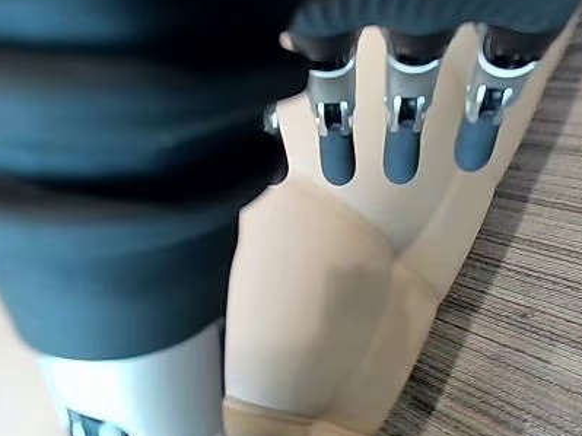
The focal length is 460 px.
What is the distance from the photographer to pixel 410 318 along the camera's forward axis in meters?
0.538

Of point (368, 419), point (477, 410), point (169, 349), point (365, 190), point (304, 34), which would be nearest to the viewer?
point (169, 349)

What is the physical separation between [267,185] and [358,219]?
0.357 meters

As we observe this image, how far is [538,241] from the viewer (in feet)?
2.144

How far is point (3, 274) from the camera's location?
52 millimetres

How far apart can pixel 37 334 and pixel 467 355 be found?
2.161 ft

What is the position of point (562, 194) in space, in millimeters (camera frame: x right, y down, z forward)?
(401, -34, 669)

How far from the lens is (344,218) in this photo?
16.38 inches

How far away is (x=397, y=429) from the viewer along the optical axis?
62.5cm

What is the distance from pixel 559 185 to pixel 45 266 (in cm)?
76.0

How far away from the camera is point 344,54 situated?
0.383 ft

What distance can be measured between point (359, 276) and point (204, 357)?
0.365 metres

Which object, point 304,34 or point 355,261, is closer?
point 304,34

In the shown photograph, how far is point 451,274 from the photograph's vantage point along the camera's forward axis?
1.970 feet

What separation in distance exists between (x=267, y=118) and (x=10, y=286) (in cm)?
3.9

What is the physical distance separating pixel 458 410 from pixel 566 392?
135mm

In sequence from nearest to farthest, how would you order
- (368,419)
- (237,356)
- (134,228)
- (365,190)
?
(134,228)
(237,356)
(365,190)
(368,419)

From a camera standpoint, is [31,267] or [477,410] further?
[477,410]

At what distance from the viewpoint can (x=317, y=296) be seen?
397mm

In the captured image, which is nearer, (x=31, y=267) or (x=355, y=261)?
(x=31, y=267)

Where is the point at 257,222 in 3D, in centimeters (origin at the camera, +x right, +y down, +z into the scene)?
(-2.8, 0.4, 41.0)

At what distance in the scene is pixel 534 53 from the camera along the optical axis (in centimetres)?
10.7

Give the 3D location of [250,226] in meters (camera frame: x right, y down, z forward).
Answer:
(-0.035, 0.008, 0.409)
